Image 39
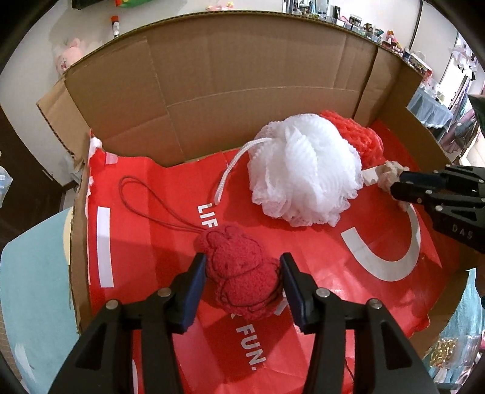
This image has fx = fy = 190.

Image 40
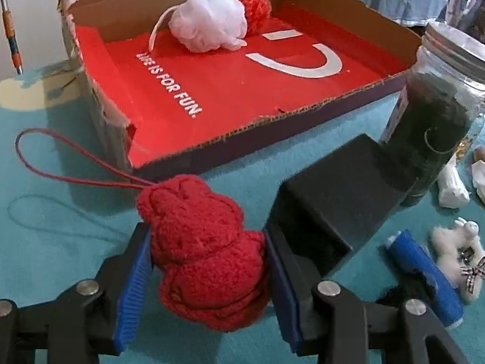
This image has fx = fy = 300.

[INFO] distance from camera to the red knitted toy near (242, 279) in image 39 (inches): 3.9
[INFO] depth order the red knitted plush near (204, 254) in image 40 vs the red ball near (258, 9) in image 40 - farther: red ball
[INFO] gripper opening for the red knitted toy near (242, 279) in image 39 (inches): 1.6
